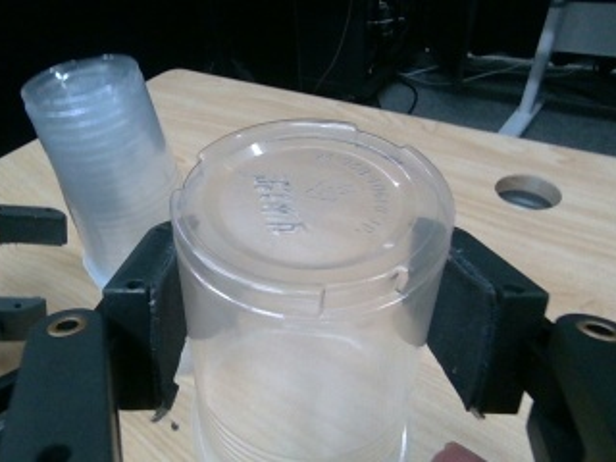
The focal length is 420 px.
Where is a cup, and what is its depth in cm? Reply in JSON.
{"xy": [87, 101], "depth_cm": 17.3}
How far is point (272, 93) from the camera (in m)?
0.572
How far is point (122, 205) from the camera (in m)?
0.191
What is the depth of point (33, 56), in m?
1.092
